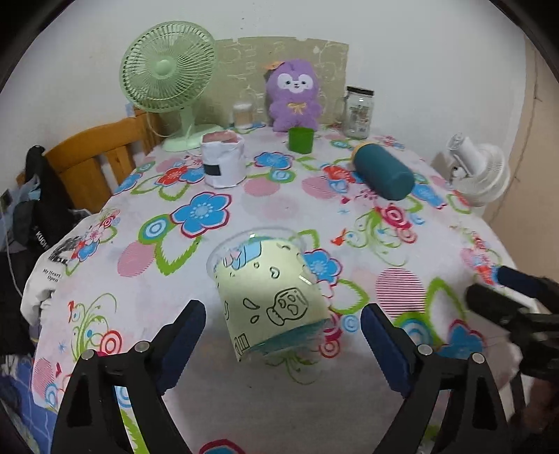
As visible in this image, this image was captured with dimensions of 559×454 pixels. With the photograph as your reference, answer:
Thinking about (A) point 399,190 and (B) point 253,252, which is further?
(A) point 399,190

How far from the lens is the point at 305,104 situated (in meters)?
0.459

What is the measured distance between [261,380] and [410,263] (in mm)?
191

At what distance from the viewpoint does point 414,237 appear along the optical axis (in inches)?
9.26

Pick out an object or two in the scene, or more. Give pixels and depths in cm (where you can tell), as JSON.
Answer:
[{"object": "teal bottle", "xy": [383, 171], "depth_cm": 27.3}, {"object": "white fan", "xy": [482, 171]}, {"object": "clear plastic cup", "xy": [269, 290]}, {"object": "green cup", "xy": [300, 140], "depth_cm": 38.0}, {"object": "flowered tablecloth", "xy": [245, 196], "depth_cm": 29.2}]

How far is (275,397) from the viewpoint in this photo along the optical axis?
123 mm

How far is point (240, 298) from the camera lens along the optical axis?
11.7cm

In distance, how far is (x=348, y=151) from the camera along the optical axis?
0.421 meters

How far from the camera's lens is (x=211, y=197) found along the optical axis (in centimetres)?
29.3

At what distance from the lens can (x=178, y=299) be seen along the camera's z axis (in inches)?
7.03

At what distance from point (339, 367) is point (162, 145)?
0.608 m

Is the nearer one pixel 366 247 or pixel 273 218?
pixel 366 247

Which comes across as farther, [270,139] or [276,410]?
[270,139]

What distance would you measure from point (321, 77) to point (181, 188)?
51.4cm

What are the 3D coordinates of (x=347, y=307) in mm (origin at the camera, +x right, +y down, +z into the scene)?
(57, 56, 175)

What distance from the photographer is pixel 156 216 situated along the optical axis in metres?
0.265

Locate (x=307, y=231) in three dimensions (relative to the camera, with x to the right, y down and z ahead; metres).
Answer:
(0.030, -0.014, 0.242)

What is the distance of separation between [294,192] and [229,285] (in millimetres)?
202
